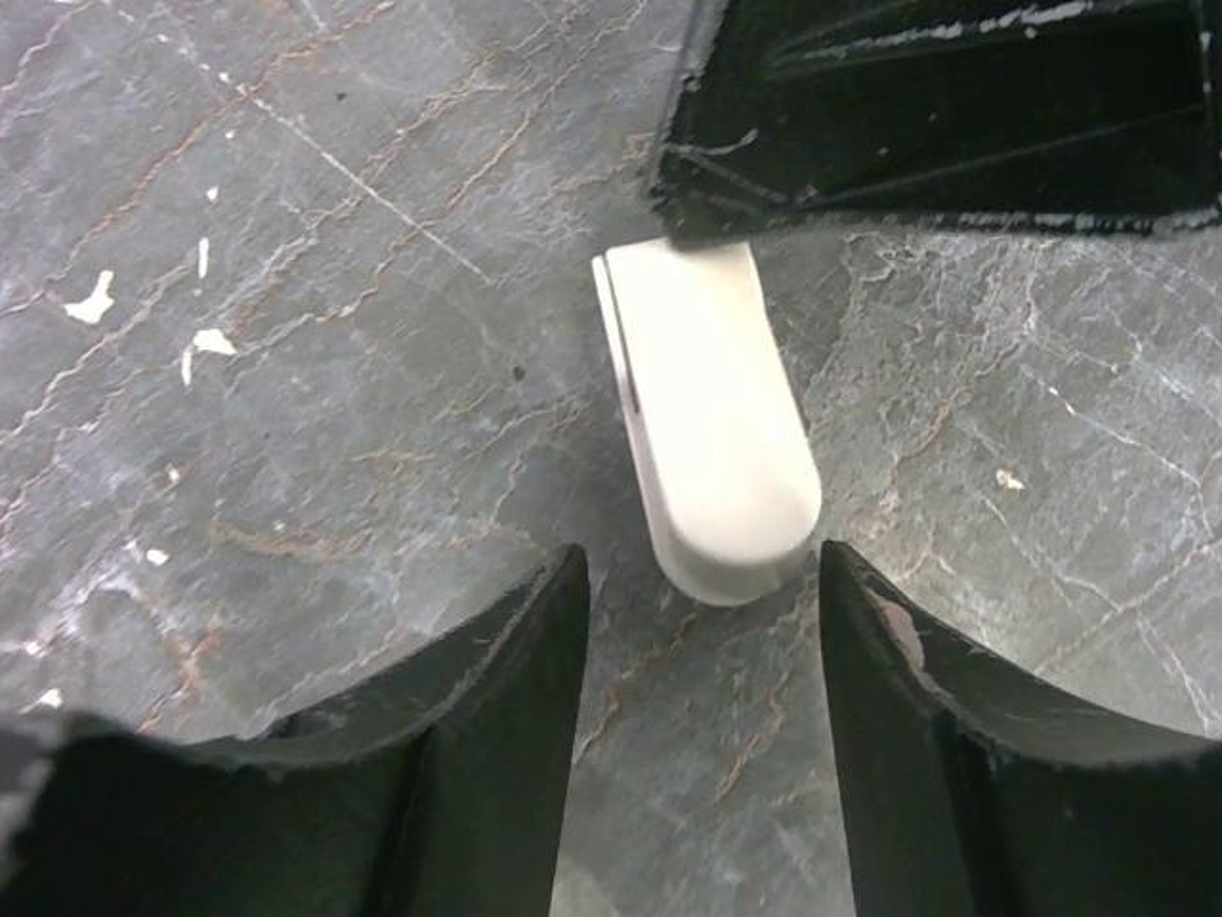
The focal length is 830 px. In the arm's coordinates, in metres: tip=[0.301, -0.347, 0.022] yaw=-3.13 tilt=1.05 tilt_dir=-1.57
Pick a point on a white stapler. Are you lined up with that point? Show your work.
White stapler: at (730, 482)
Going straight down, the gripper lands at: (701, 564)
Offset right in the image ≈ 0.004 m
Offset up in the image ≈ 0.011 m
Image right, in the arm's axes = (cos(yaw), sin(yaw)) = (cos(-3.13), sin(-3.13)) = (-1.000, -0.012)
Image up, in the arm's axes = (-sin(yaw), cos(yaw)) = (0.012, -1.000)
Move = offset right × image right + offset up × image up = 0.004 × (-1.000, -0.012) + 0.011 × (0.012, -1.000) = (-0.004, -0.011) m
New position = tip + move = (0.301, -0.347) + (-0.004, -0.011) = (0.297, -0.358) m
Distance to move = √((-0.004)² + (-0.011)²) = 0.012 m
Lined up (within 0.02 m)? 0.012 < 0.02, so yes
